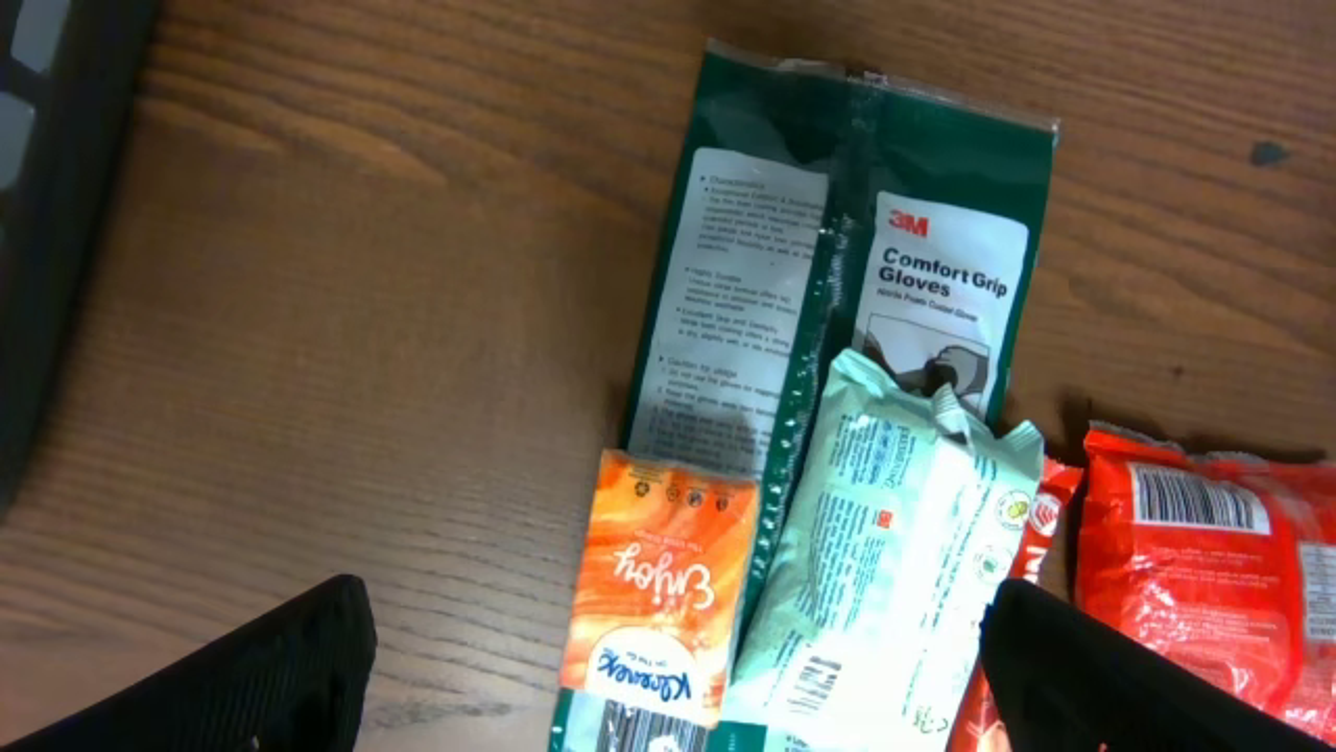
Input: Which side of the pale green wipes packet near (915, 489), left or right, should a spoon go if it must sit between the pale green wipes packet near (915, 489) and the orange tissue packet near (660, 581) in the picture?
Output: Left.
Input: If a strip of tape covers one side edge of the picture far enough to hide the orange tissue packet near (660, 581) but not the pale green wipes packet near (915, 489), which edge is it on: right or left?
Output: Left.
